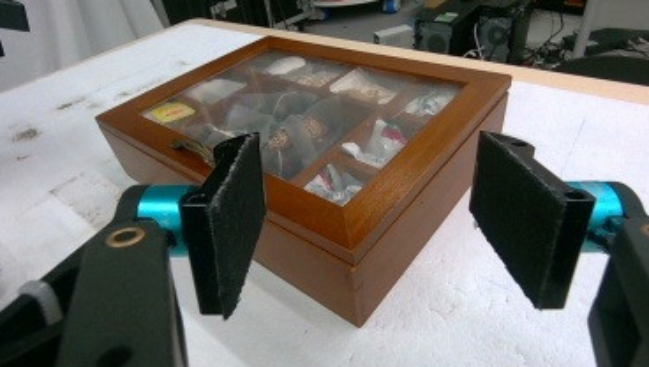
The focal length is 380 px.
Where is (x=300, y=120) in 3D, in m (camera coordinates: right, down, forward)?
(-0.017, -0.046, 0.280)

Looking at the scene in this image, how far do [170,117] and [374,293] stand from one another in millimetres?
214

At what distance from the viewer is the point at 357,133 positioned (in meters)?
0.255

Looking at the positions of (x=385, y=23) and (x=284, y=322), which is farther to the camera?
(x=385, y=23)

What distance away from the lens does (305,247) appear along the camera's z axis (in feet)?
0.622

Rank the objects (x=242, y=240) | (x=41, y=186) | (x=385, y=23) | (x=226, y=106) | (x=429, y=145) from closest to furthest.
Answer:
1. (x=242, y=240)
2. (x=429, y=145)
3. (x=226, y=106)
4. (x=41, y=186)
5. (x=385, y=23)

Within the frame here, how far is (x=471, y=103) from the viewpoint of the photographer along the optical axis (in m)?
0.253

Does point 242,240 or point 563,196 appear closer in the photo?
point 563,196

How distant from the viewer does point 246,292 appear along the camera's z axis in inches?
9.17

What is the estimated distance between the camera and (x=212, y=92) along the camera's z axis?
33.4cm

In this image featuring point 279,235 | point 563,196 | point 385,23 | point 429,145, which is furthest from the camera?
point 385,23

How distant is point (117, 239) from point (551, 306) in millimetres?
88

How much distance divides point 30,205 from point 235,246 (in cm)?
33.2

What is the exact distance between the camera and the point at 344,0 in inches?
100.61

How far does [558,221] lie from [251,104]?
267mm

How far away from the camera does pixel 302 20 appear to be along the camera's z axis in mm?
2674

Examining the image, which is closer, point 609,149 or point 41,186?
point 609,149

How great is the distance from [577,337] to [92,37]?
210.8 cm

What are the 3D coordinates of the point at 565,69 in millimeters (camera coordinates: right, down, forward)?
(557, -264, 860)

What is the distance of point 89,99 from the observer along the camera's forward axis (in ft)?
1.624

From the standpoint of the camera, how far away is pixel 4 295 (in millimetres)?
254

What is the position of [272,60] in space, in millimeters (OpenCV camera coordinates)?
(-50, -117, 368)

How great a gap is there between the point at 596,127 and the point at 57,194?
1.522 ft
